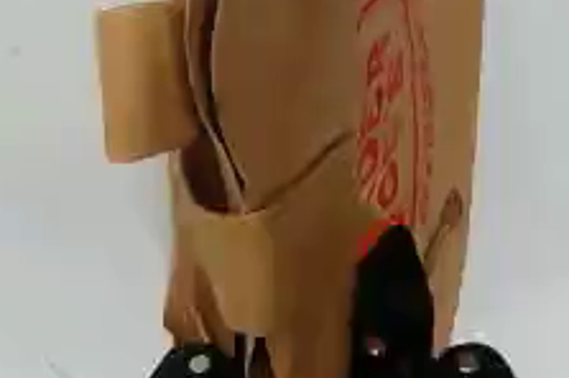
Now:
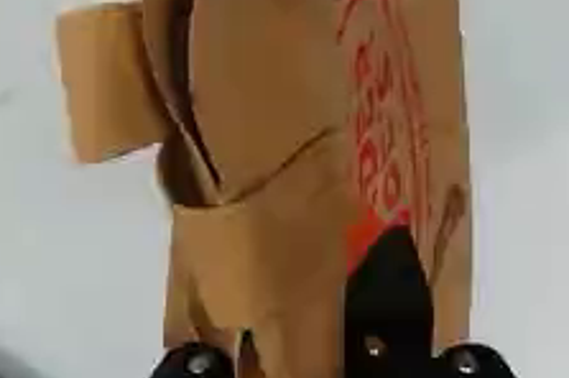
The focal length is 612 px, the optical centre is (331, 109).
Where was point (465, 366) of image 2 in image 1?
on the gripper
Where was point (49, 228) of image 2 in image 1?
out of view
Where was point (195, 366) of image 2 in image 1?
on the gripper
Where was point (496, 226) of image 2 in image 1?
out of view
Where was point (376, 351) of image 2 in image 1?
on the gripper
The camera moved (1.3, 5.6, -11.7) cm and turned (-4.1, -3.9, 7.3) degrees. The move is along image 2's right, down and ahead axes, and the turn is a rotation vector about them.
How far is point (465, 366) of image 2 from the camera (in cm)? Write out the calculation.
In image 1: it moves with the camera, so can't triangulate
Estimated depth ~ 12.5 cm
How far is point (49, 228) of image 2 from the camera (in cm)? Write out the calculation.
In image 1: out of view, so can't triangulate
Estimated depth ~ 55.1 cm
